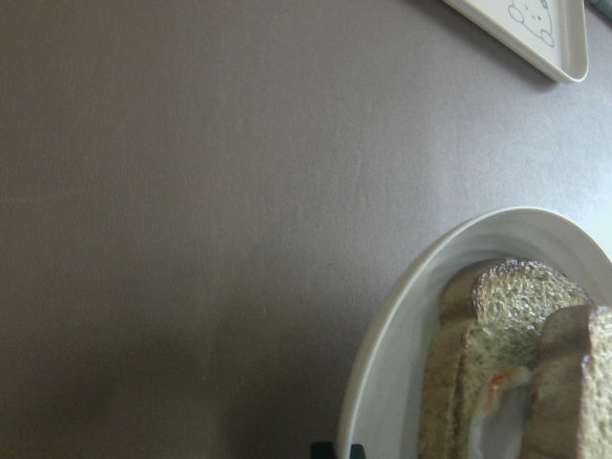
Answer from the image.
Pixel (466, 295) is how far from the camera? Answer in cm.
About 17 cm.
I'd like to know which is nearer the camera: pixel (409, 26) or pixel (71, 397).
Pixel (71, 397).
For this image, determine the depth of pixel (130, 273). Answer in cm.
About 16 cm.
